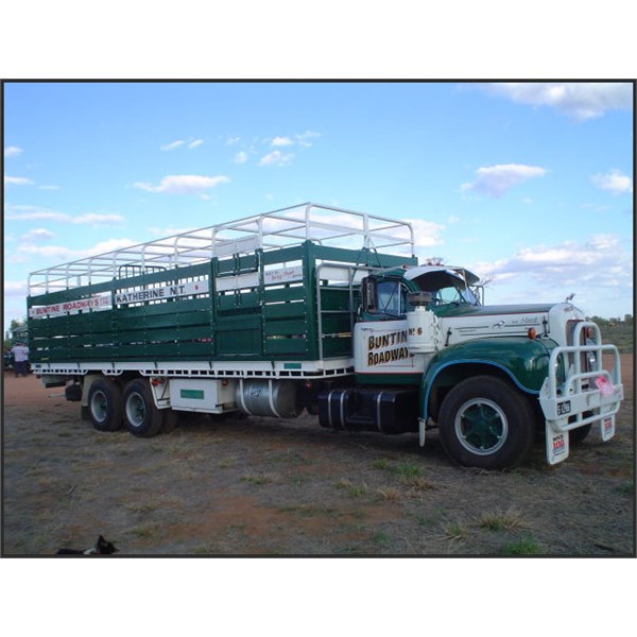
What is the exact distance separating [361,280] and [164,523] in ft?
13.2

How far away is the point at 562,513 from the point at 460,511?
873 mm

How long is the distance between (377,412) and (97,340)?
6.63 m

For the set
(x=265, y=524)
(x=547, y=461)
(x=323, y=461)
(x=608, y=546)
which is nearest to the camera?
(x=608, y=546)

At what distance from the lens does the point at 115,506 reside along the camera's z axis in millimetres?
6375

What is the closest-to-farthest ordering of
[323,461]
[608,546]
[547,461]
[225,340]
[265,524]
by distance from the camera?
1. [608,546]
2. [265,524]
3. [547,461]
4. [323,461]
5. [225,340]

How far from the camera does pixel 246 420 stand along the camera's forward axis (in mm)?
11711

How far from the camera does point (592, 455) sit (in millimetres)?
7238

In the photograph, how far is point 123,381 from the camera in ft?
37.8

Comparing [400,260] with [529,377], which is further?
[400,260]

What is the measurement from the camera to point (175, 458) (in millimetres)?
8539

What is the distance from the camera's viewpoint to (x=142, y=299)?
10797mm

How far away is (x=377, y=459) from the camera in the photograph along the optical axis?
7.57m

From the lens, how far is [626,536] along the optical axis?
188 inches

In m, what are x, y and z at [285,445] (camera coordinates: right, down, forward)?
(-0.50, 1.88, 8.97)

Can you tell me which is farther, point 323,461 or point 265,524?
point 323,461

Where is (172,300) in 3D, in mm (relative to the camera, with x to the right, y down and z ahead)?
(-2456, -295, 10164)

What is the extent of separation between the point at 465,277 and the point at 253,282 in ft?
9.81

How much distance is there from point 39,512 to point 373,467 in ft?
12.2

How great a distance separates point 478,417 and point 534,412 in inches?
24.2

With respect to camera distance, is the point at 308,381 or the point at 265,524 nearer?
the point at 265,524

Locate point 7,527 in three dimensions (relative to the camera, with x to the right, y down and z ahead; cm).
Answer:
(-311, 209, 605)

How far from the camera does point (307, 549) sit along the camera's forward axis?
4.87 metres
